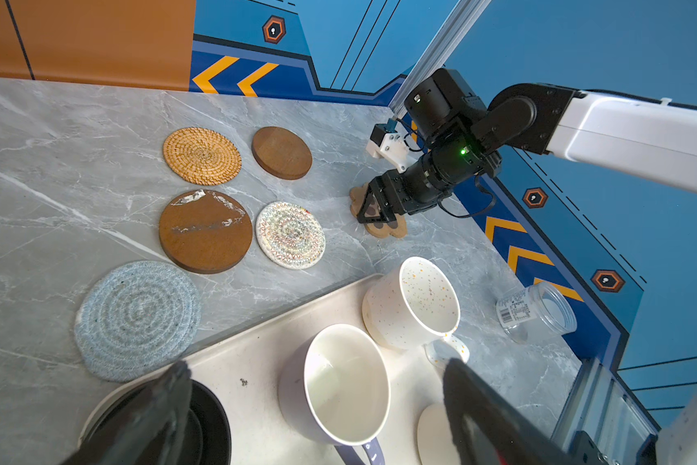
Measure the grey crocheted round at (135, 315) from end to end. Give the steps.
Actual size ~ 10.3 cm
Edges: (115, 269), (159, 367)
Apparent size = sqrt((159 - 115)**2 + (367 - 269)**2) = 107 px
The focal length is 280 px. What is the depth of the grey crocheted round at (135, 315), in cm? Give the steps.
Depth = focal length * actual size / apparent size = 280 * 10.3 / 107 = 27.0 cm
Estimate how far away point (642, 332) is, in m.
0.528
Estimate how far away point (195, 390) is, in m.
0.194
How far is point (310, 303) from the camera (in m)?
0.344
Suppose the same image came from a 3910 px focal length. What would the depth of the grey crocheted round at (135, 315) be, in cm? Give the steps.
Depth = focal length * actual size / apparent size = 3910 * 10.3 / 107 = 376.4 cm
